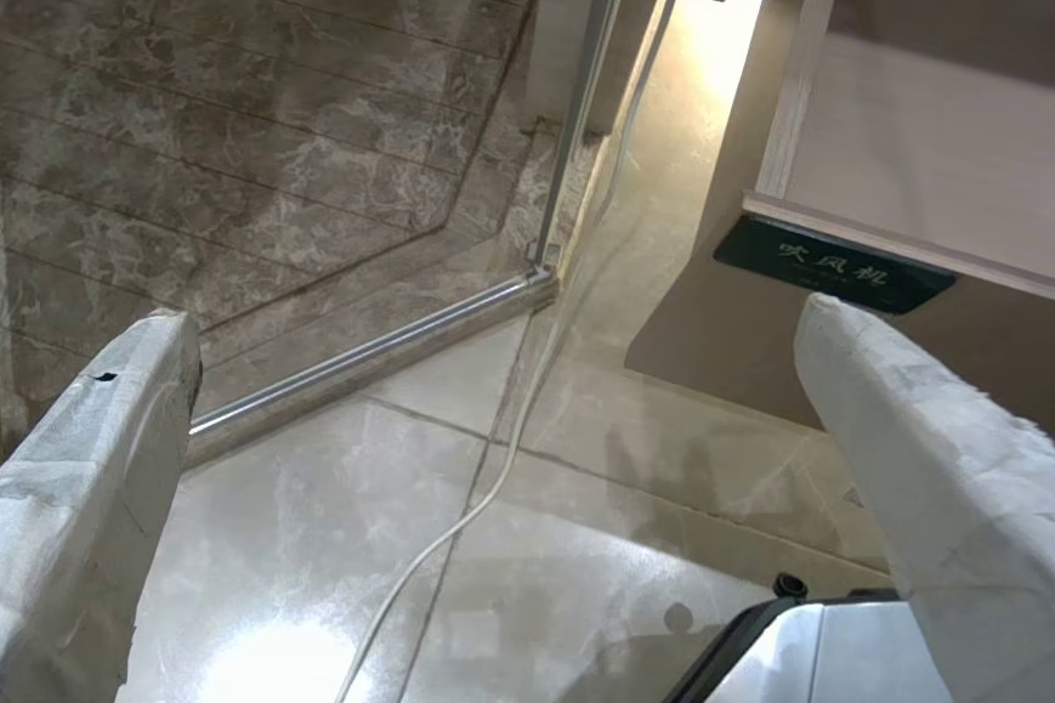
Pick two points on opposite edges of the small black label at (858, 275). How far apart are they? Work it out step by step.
Actual span ≈ 9.2 cm
Edges: (725, 236), (933, 297)
Apparent span = √((933 - 725)² + (297 - 236)²) = 217 px
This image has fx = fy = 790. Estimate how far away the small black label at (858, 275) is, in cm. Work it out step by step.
Distance from the camera = focal length · actual span / apparent span = 790 · 9.2 / 217 = 33.5 cm
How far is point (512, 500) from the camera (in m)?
0.702
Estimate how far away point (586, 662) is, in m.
0.664
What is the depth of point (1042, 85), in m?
0.559
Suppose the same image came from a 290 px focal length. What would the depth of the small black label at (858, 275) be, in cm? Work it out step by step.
Distance from the camera = focal length · actual span / apparent span = 290 · 9.2 / 217 = 12.3 cm
